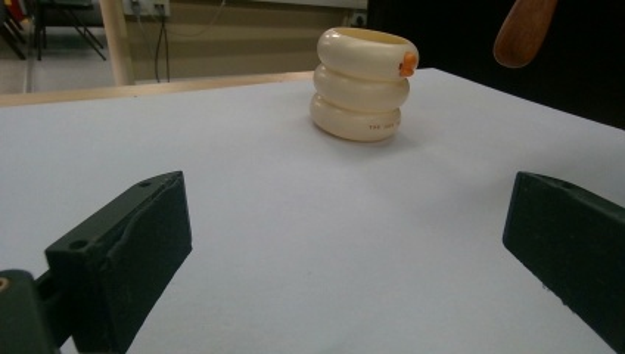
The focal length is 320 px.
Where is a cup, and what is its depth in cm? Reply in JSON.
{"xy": [363, 83], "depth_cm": 30.8}
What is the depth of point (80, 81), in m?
2.223
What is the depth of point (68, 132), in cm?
29.2
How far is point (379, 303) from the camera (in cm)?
17.7
